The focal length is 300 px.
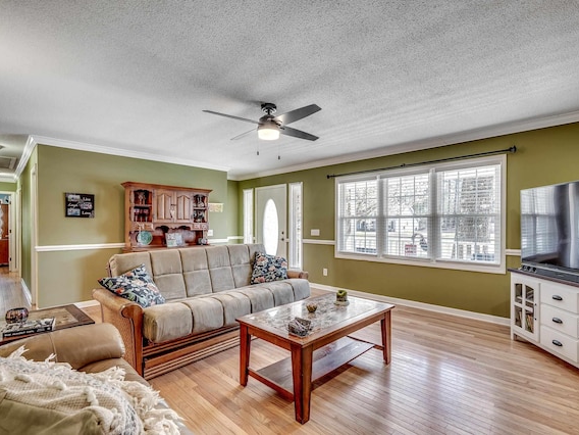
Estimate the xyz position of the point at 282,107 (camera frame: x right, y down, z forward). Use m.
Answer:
(-0.07, -1.13, 3.10)

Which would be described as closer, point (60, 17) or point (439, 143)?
point (60, 17)

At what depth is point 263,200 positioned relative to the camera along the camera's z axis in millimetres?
6997

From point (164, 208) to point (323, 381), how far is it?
3942mm

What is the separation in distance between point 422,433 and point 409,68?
2535 mm

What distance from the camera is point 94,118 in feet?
11.5

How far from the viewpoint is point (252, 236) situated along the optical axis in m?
7.39

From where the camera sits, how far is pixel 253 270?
4007mm

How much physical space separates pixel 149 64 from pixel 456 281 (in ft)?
14.0

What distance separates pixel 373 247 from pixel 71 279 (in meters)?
4.71

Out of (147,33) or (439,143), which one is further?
(439,143)

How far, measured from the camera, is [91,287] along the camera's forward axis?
4740 millimetres

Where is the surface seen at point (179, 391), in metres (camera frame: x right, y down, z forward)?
(-0.83, 1.32, 2.30)

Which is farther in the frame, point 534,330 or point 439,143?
point 439,143

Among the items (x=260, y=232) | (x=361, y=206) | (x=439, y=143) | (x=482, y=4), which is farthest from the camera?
(x=260, y=232)

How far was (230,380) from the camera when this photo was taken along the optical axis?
2.46 meters

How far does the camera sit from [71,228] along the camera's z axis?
4546 millimetres

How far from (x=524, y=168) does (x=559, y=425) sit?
2748 mm

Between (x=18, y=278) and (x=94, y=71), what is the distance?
6.78 metres

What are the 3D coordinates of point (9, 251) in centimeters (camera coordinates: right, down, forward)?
(-751, 92, 814)

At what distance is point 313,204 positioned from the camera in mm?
5884

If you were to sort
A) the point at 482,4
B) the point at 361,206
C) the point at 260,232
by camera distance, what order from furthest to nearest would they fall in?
the point at 260,232, the point at 361,206, the point at 482,4

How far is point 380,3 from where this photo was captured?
1652 mm
